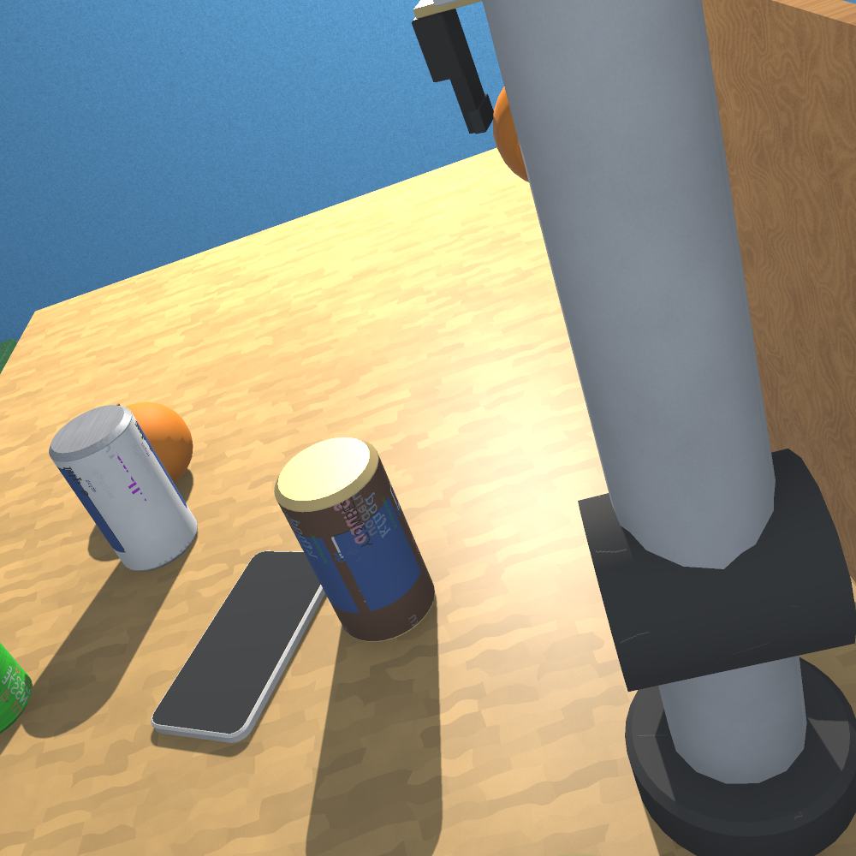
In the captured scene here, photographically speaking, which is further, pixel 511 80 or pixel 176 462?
pixel 176 462

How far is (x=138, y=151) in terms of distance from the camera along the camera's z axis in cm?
331.8

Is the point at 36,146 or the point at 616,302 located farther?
the point at 36,146

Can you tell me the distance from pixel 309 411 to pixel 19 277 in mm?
3347

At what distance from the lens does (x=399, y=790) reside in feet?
1.602

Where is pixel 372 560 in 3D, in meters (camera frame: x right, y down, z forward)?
(-0.033, 0.079, 0.539)

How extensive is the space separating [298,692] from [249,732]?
37 millimetres

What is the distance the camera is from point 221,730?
1.805ft

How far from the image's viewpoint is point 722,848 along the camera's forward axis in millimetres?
394

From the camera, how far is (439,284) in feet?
3.211

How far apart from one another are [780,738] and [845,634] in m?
0.075

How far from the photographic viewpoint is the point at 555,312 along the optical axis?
85.3 cm

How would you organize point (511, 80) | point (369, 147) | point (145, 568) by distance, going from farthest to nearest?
point (369, 147) → point (145, 568) → point (511, 80)

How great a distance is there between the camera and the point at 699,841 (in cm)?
39.9

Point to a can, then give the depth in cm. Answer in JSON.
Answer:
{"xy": [124, 487], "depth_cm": 67.2}

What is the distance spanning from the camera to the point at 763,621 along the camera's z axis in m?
0.327

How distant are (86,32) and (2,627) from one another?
9.585ft

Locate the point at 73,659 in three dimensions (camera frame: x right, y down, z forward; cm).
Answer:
(-25.9, 16.9, 66.0)
